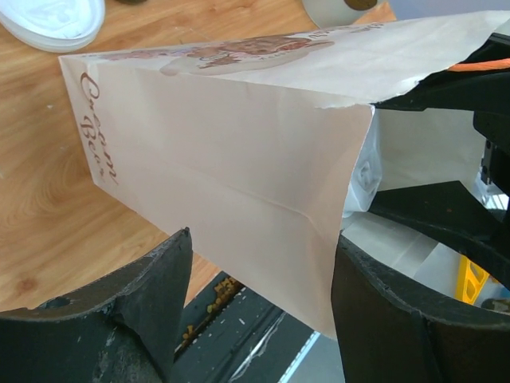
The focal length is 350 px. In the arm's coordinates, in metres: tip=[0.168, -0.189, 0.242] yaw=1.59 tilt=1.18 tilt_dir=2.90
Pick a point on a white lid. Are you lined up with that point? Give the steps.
White lid: pixel (55, 24)
Where the gripper would land if lowered straight down: (229, 239)
Error right in the picture: about -0.092 m
Error up in the picture: about 0.201 m
Picture right, in the arm's axes = (cos(yaw), sin(yaw)) = (cos(1.59), sin(1.59)) = (-0.019, 1.000)
Picture up, in the arm's axes = (-sin(yaw), cos(yaw)) = (-1.000, -0.019)
Move = error right * picture right + error up * picture up = -0.092 * (-0.019, 1.000) + 0.201 * (-1.000, -0.019) = (-0.199, -0.096) m
Target = tip + move = (0.168, -0.189) + (-0.199, -0.096) = (-0.031, -0.285) m
Length of the move = sqrt((-0.199)^2 + (-0.096)^2) = 0.221 m
Lined up (within 0.02 m)? 0.221 >= 0.02, so no
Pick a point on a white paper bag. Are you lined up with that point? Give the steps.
White paper bag: pixel (224, 124)
Where the gripper would land if lowered straight down: (229, 239)
Error right in the picture: about -0.019 m
Error up in the picture: about 0.045 m
Picture right, in the arm's axes = (cos(yaw), sin(yaw)) = (cos(1.59), sin(1.59)) = (-0.019, 1.000)
Picture up, in the arm's axes = (-sin(yaw), cos(yaw)) = (-1.000, -0.019)
Move = error right * picture right + error up * picture up = -0.019 * (-0.019, 1.000) + 0.045 * (-1.000, -0.019) = (-0.045, -0.020) m
Target = tip + move = (0.168, -0.189) + (-0.045, -0.020) = (0.123, -0.209) m
Length of the move = sqrt((-0.045)^2 + (-0.020)^2) = 0.049 m
Lined up (within 0.02 m)? 0.049 >= 0.02, so no
